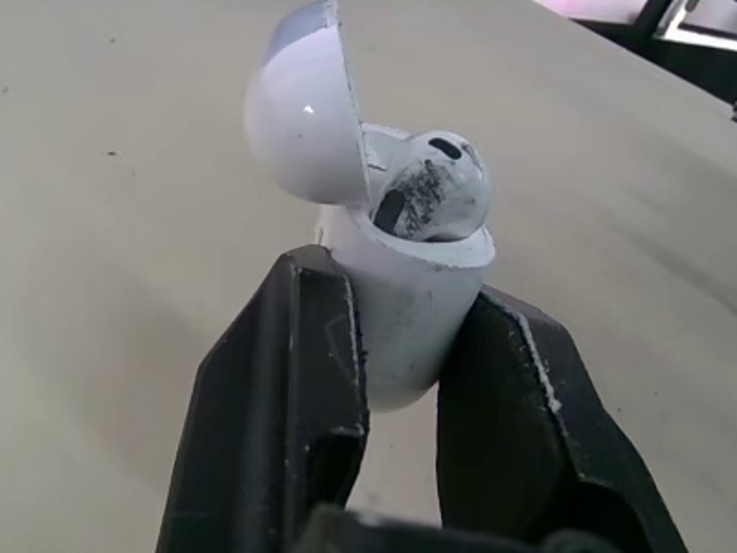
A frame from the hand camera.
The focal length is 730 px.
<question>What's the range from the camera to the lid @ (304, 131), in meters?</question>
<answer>0.074 meters.</answer>
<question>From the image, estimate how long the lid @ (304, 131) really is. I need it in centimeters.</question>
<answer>2.2 centimeters.</answer>
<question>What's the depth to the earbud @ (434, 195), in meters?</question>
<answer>0.081 meters.</answer>
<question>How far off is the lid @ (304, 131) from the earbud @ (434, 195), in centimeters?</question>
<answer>1.7 centimeters.</answer>
